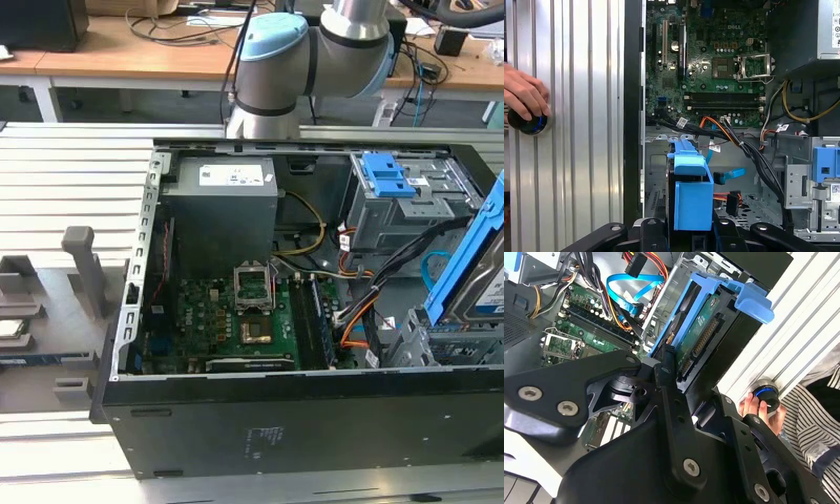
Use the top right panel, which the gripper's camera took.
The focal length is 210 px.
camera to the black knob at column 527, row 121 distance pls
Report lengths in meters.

roughly 0.391 m

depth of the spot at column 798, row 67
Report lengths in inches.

roughly 12.7 in

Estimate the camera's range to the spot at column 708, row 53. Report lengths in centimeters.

roughly 41.9 cm

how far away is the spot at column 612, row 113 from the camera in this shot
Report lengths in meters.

roughly 0.441 m

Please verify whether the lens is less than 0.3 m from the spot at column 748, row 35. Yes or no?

no

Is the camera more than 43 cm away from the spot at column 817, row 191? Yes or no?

no

